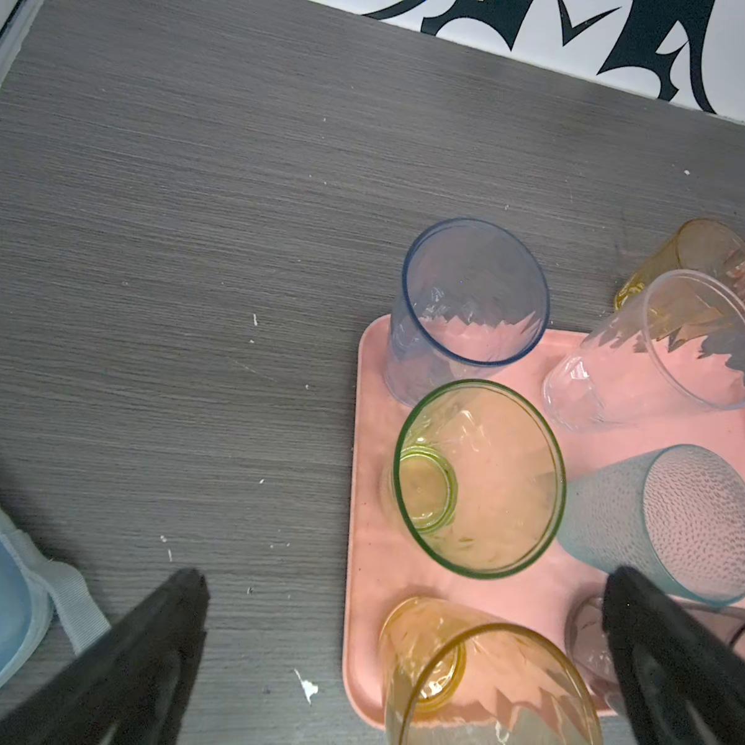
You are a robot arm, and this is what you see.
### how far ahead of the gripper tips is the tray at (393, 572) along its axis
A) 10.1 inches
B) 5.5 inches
B

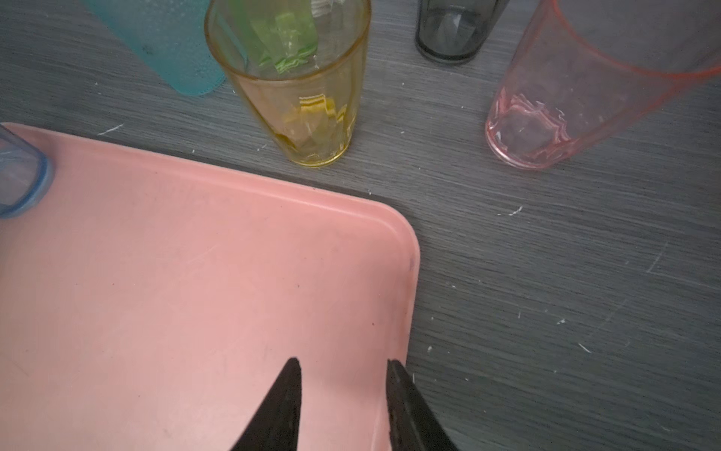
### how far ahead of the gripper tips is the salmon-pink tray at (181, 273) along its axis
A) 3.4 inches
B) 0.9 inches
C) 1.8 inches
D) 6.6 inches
A

